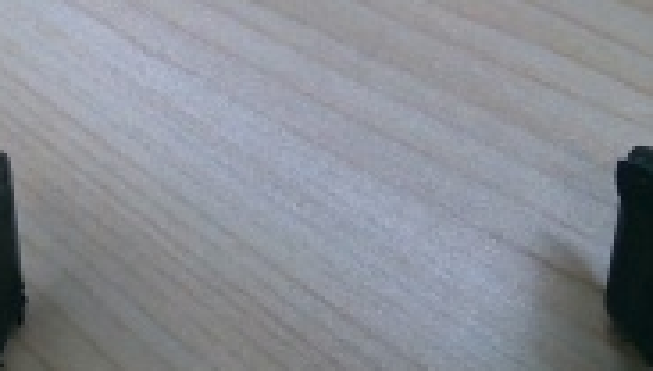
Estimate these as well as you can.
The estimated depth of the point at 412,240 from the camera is 0.11 meters.
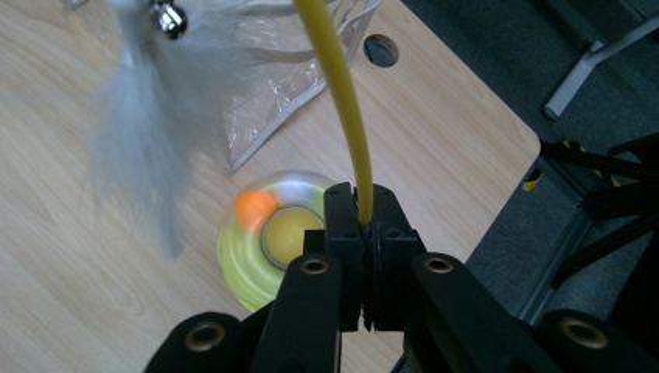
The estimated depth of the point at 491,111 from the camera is 0.46 meters.
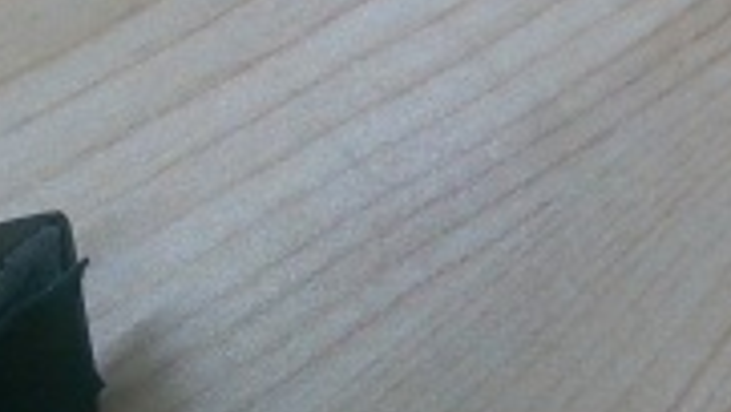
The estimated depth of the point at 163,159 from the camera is 0.12 meters.
